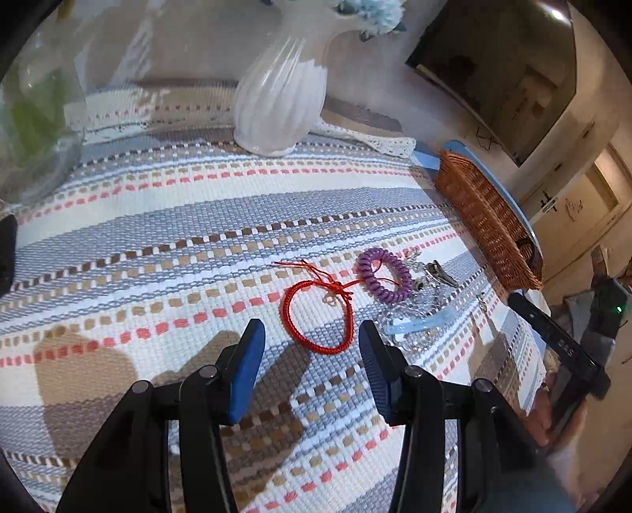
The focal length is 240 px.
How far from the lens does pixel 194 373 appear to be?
0.233ft

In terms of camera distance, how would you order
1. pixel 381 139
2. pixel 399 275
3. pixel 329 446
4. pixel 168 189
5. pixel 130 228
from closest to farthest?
pixel 329 446, pixel 130 228, pixel 168 189, pixel 399 275, pixel 381 139

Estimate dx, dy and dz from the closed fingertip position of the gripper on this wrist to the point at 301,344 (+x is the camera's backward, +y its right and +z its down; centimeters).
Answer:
(-1.9, -0.8, 1.7)

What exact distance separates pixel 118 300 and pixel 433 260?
281mm

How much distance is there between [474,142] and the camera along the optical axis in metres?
0.61

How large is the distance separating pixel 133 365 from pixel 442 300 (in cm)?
26.9

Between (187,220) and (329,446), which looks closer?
(329,446)

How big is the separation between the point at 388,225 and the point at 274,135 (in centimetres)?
15.2

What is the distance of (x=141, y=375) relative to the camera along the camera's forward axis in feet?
0.33

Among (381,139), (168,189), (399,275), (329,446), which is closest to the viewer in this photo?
(329,446)

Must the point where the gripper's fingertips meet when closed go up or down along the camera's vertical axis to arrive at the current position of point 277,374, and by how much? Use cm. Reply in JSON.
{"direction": "down", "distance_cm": 3.2}

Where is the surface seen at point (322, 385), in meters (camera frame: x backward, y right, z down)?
(-0.140, 0.006, 0.077)

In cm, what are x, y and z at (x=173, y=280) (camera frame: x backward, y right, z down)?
(-13.7, -8.9, 1.1)

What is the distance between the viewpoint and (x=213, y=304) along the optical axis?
0.14 m

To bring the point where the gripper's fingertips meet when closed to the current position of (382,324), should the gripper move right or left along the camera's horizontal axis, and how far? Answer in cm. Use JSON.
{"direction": "right", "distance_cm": 5.3}

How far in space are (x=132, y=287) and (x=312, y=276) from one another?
0.13 meters

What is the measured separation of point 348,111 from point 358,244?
0.901 feet

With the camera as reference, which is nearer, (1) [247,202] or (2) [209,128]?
(1) [247,202]

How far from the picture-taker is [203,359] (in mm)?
121

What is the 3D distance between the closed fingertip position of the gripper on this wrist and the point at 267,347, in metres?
0.03

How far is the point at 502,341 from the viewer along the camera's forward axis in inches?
9.52

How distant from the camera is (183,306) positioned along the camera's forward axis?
0.13m

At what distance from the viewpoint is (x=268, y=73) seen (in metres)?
0.16

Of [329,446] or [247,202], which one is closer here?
[329,446]

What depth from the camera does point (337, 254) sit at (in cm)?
20.3

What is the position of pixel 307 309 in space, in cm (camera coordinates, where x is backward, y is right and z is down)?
(-16.5, -0.4, 3.2)

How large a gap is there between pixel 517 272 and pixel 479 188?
0.764 feet
